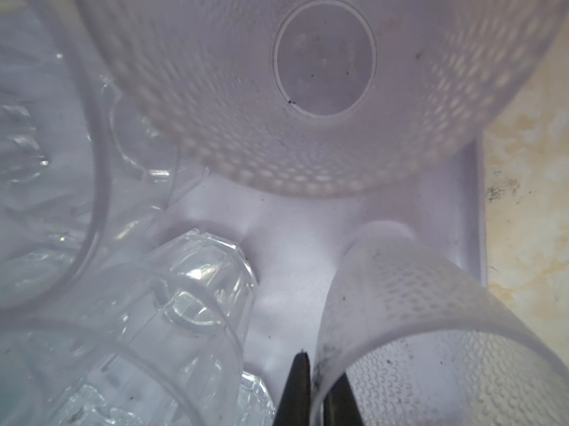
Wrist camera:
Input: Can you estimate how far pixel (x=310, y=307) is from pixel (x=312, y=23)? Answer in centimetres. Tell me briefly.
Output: Roughly 14.1 cm in a straight line.
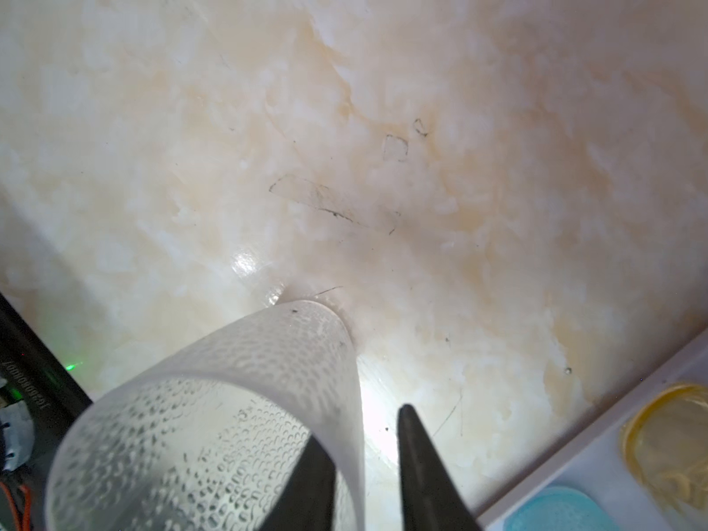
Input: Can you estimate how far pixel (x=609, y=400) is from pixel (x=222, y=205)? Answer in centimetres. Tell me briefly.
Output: Roughly 23.1 cm in a straight line.
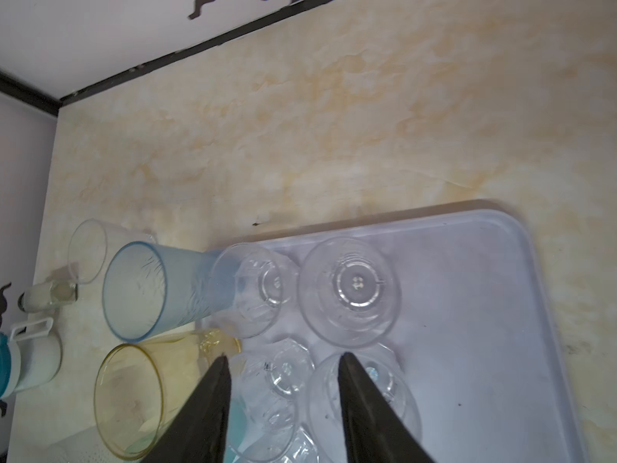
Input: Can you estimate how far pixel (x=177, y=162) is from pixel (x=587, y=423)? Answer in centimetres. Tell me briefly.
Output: Roughly 53.6 cm in a straight line.
